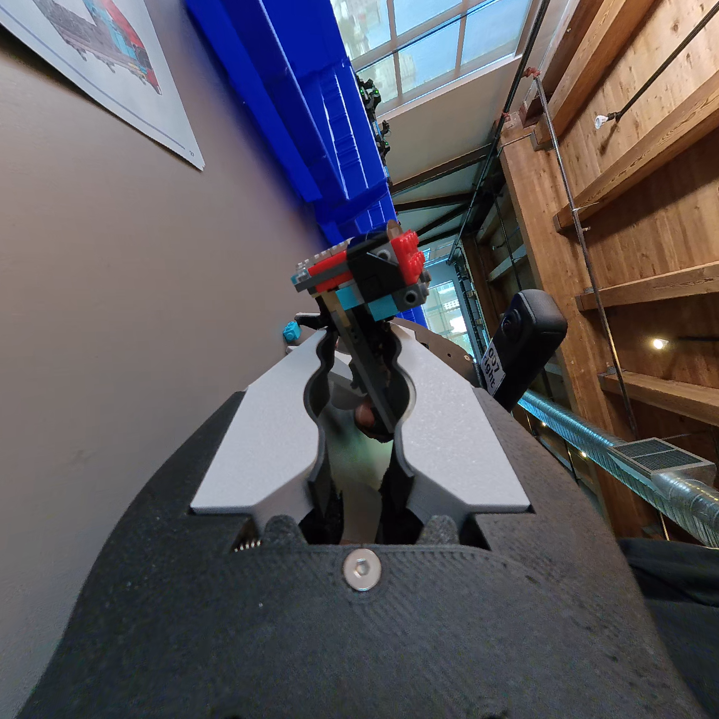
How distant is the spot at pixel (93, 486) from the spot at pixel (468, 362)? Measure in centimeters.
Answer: 25.4 centimeters
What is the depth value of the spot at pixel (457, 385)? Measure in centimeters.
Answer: 9.6 centimeters
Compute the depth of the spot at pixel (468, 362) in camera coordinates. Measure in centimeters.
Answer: 27.2 centimeters
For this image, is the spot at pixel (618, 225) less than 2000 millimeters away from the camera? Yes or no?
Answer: No
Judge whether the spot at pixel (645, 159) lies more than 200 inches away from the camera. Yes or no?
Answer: No
